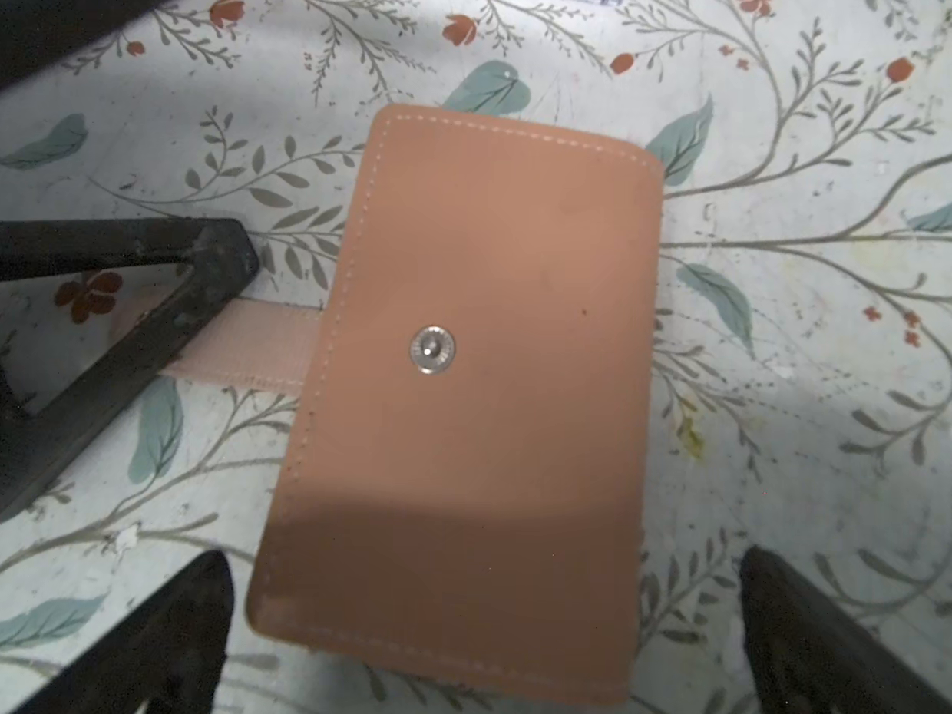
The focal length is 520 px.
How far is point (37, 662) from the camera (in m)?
0.115
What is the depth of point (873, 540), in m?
0.120
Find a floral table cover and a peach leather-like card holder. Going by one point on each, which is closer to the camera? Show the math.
Floral table cover: pixel (923, 50), depth ≈ 16.1 cm
Peach leather-like card holder: pixel (447, 558), depth ≈ 9.4 cm
Compare the depths: 9.4 < 16.1
Closer: peach leather-like card holder
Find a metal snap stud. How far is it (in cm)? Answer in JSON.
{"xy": [431, 350], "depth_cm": 10.4}
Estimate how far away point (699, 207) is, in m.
0.146
